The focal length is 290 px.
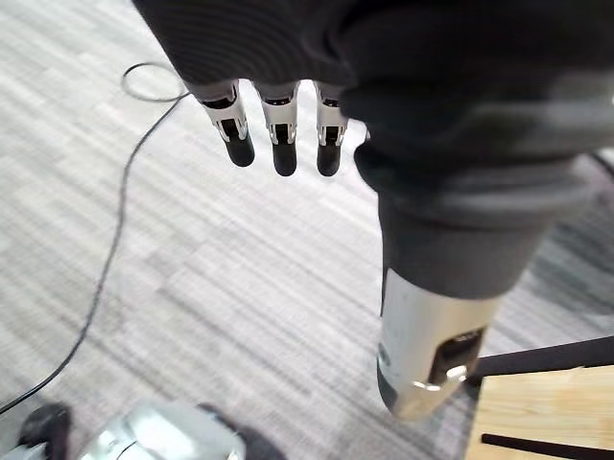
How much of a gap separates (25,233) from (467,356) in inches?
35.33

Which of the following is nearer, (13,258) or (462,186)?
(462,186)

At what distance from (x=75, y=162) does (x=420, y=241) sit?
36.47 inches

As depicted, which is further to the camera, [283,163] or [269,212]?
[269,212]

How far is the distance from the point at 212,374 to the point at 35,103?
88.1cm

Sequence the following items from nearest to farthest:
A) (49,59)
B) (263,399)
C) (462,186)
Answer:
(462,186) < (263,399) < (49,59)

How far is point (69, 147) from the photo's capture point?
73.9cm

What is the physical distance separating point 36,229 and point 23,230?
2.8 centimetres

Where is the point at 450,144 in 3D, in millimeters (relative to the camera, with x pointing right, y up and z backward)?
(23, 16, -49)

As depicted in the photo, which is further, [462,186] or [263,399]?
[263,399]

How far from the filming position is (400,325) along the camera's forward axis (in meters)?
0.079

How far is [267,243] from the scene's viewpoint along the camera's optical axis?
27.40 inches

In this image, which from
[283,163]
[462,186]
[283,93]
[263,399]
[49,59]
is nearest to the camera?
[462,186]

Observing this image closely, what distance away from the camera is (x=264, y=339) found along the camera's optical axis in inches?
24.12

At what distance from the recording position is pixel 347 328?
0.636 metres

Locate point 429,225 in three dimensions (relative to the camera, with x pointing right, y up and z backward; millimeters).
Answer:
(24, 3, -60)

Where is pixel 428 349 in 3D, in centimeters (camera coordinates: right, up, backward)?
(3.0, -3.0, -7.8)

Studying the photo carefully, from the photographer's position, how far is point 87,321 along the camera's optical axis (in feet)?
1.939

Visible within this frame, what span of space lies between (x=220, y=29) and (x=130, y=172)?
31.75 inches

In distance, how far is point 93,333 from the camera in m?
0.583

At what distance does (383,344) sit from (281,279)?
1.927ft

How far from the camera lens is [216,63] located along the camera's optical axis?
76 mm

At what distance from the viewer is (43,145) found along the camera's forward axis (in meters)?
0.735
